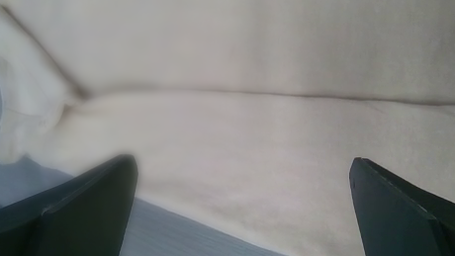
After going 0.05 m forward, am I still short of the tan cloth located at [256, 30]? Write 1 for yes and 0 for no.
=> 1
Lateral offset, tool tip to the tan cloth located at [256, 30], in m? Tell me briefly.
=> From here, 0.008 m right.
